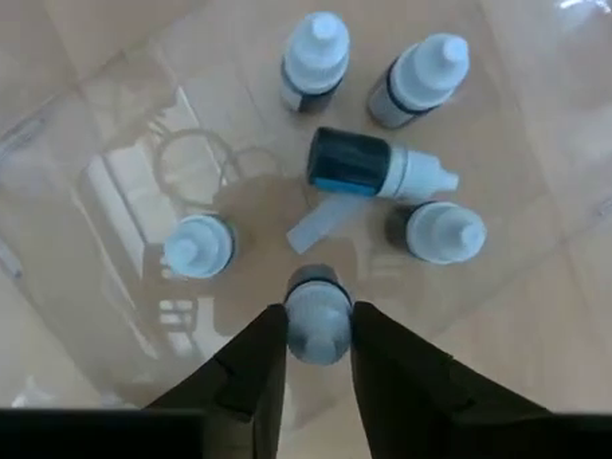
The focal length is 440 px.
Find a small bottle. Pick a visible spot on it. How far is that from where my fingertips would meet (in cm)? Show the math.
Where the fingertips would meet: at (321, 323), depth ≈ 11.0 cm
Small bottle: at (317, 322), depth ≈ 9.5 cm
Ahead = object depth - fingertip depth = 9.5 - 11.0 = -1.5 cm
Right of the fingertips ≈ -0.2 cm
Down from the fingertips ≈ -0.3 cm
Total distance = sqrt(ahead^2 + right^2 + down^2) = sqrt((-1.5)^2 + (-0.2)^2 + (-0.3)^2) = 1.5 cm
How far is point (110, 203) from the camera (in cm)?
16.4
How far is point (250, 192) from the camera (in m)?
0.166
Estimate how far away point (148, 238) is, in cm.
16.5
